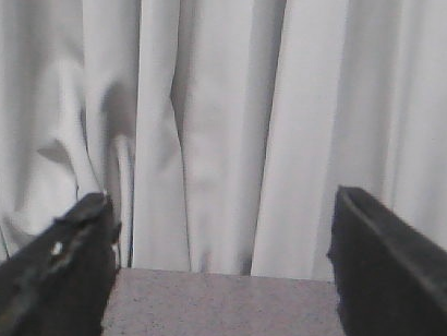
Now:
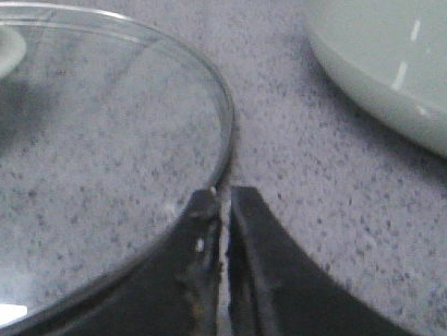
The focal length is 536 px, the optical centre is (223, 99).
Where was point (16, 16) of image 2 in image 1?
out of view
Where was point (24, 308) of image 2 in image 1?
out of view
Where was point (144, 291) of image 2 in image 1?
on the gripper
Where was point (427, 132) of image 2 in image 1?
out of view
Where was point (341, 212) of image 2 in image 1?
out of view
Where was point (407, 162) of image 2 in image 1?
out of view
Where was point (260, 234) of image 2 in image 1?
on the gripper
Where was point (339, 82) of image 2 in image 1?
out of view
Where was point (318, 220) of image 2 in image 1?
out of view
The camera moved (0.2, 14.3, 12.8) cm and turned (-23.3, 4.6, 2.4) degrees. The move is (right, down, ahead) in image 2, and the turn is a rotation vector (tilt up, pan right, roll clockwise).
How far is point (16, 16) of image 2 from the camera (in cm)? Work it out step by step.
Same point in image 1: out of view, so can't triangulate
Estimated depth ≈ 34.8 cm
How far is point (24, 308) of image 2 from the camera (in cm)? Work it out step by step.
Same point in image 1: out of view, so can't triangulate
Estimated depth ≈ 16.2 cm
